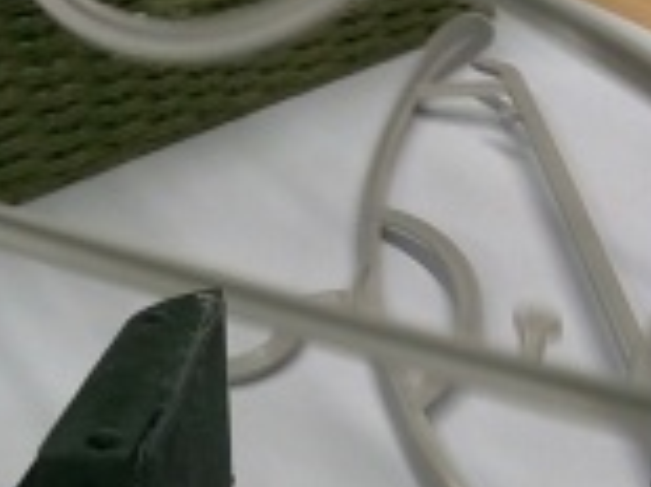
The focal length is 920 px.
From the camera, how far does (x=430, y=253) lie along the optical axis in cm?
40.6

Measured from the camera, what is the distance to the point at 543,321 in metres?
0.368

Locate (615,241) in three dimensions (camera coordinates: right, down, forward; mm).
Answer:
(130, -1, 404)

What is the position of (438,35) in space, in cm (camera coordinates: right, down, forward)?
(6.4, -11.6, 51.8)

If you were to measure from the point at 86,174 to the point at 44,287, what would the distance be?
0.078 m

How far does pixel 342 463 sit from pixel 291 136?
8.33 inches

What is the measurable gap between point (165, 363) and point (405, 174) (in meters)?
0.374

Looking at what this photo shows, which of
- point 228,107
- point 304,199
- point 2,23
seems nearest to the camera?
point 2,23

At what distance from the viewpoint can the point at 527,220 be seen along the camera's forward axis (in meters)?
0.420

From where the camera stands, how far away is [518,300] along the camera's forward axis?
0.379m

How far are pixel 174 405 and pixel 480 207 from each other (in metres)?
0.361

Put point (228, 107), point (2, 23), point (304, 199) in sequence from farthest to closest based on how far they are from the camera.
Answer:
point (228, 107)
point (304, 199)
point (2, 23)

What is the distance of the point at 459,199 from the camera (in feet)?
1.423

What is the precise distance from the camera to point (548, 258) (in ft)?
1.307

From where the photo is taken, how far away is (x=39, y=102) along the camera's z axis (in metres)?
0.429

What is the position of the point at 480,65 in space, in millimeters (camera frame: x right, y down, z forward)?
(83, -95, 491)

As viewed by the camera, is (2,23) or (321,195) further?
(321,195)

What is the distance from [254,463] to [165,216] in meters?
0.153

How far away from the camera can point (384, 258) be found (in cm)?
40.6

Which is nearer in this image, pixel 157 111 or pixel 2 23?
pixel 2 23

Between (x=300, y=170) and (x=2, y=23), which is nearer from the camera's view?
(x=2, y=23)

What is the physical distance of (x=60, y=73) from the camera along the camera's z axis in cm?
42.7

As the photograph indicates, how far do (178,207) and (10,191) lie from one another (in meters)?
0.079
